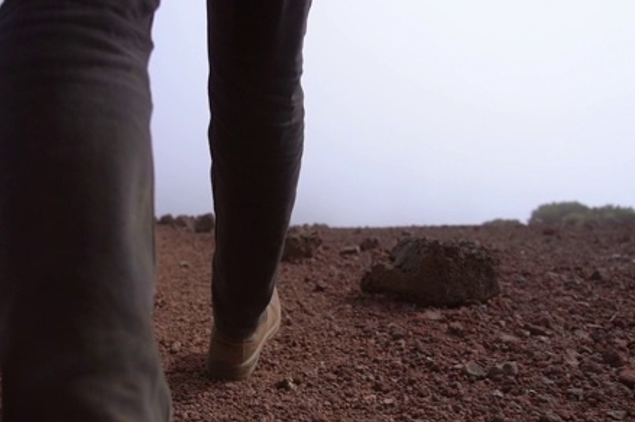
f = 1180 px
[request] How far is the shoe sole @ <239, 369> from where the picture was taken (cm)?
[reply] 206.6 centimeters
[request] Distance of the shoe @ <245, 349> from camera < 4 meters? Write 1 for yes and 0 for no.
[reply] 1
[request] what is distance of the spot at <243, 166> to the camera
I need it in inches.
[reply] 71.8 inches
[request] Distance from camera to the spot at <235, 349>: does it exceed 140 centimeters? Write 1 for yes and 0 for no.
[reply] 1
